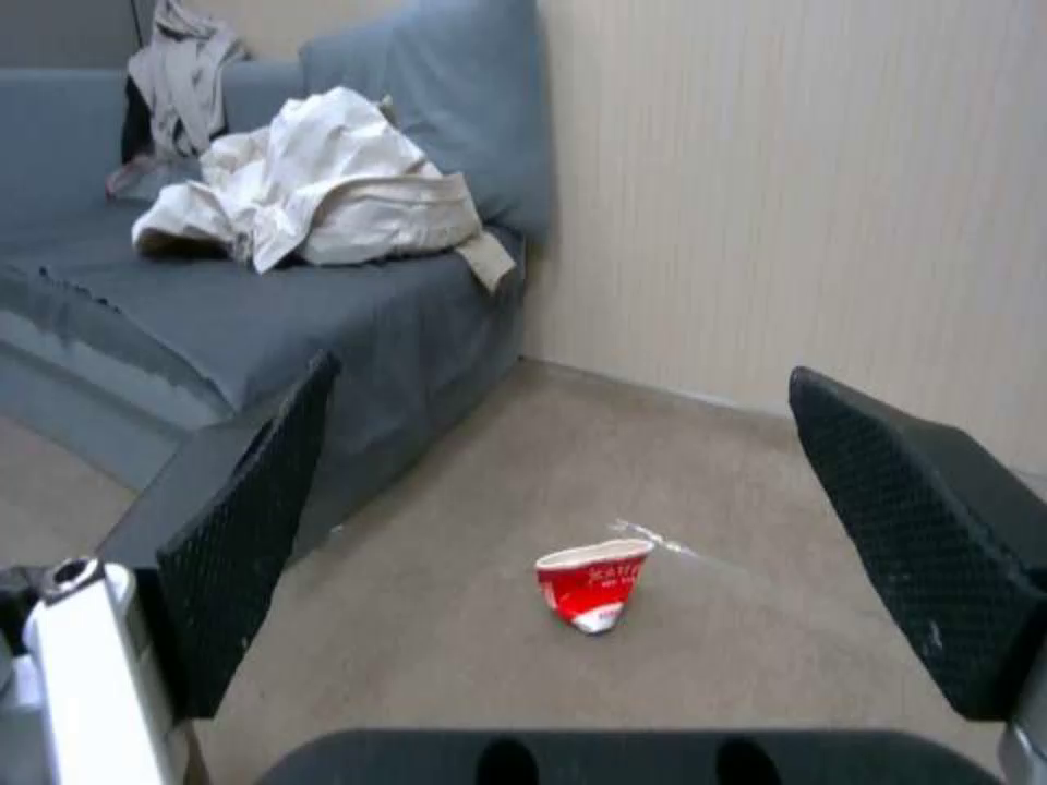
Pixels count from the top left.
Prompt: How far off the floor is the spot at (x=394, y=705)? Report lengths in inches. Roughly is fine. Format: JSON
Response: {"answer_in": 0}

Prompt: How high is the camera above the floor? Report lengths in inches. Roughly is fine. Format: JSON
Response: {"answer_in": 20}

